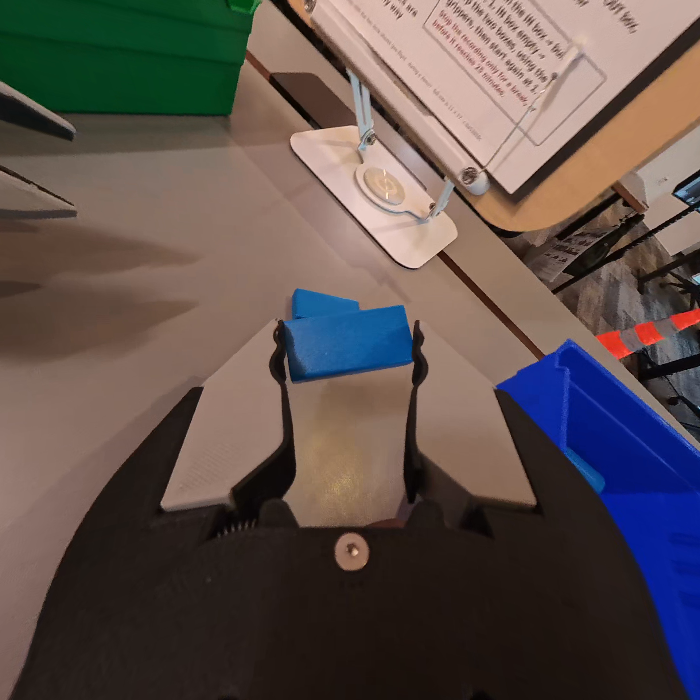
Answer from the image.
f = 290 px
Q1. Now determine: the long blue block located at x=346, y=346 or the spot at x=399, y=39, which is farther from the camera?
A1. Farther: the spot at x=399, y=39

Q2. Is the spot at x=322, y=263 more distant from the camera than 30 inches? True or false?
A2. false

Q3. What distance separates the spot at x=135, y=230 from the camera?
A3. Around 8.9 inches.

